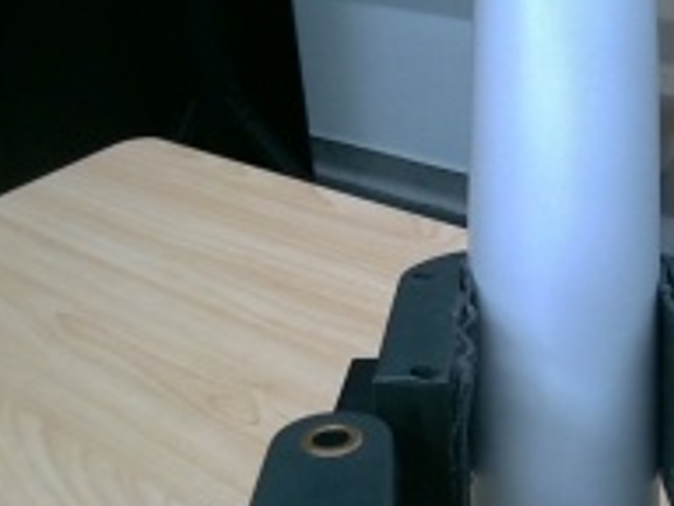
i need the depth for the handle at (563, 286)
Options: 8.6 cm | 5.2 cm
Answer: 8.6 cm
Quick one: the point at (314, 72) or the point at (215, 448), which is farther out from the camera?
Options: the point at (314, 72) | the point at (215, 448)
Answer: the point at (314, 72)
depth from camera for the point at (12, 26)
Options: 58.0 cm | 110.5 cm | 210.7 cm | 401.7 cm
Answer: 110.5 cm
